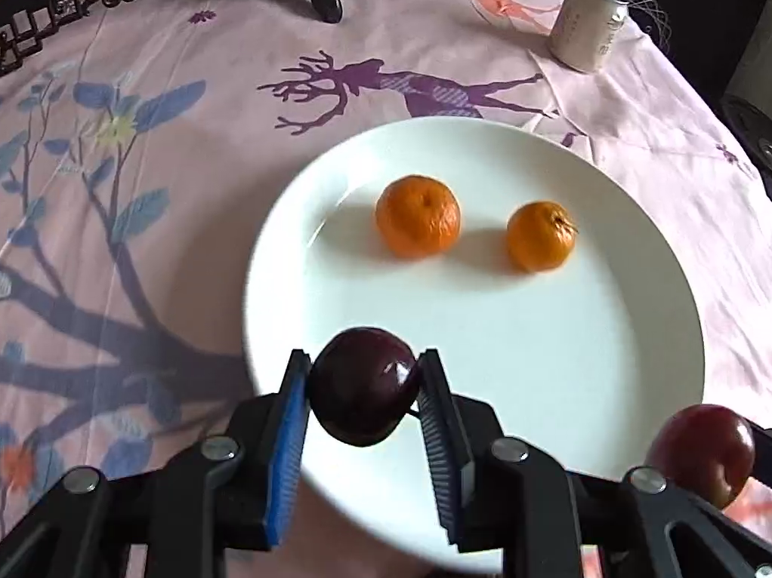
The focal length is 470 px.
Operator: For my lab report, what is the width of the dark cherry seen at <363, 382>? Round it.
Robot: 3cm
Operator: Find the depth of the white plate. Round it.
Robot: 23cm
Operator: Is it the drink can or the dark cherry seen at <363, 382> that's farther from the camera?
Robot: the drink can
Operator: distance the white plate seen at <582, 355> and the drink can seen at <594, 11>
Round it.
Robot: 32cm
